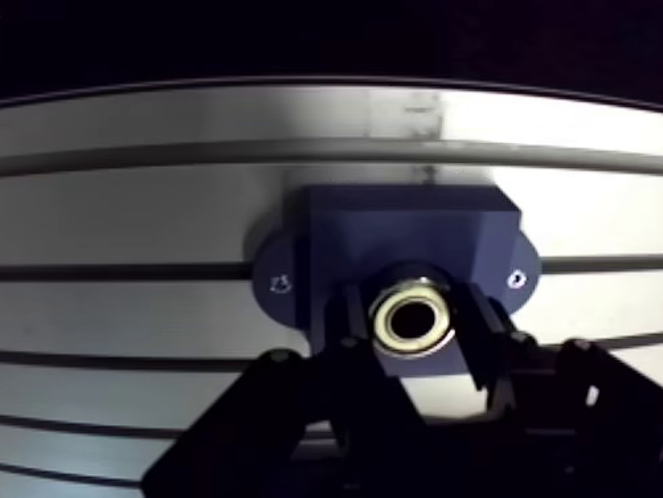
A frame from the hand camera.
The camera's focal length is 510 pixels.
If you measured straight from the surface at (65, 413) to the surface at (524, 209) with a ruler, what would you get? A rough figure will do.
around 249 mm
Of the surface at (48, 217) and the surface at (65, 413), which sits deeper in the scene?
the surface at (65, 413)
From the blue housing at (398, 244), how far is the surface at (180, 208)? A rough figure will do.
around 83 mm
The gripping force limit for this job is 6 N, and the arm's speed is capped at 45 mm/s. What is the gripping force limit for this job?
The gripping force limit is 6 N.
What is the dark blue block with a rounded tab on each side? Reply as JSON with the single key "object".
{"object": "housing"}
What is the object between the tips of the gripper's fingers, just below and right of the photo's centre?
A ring-shaped bearing
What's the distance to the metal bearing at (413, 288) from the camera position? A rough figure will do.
around 172 mm
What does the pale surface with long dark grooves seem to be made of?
It seems to be made of metal.
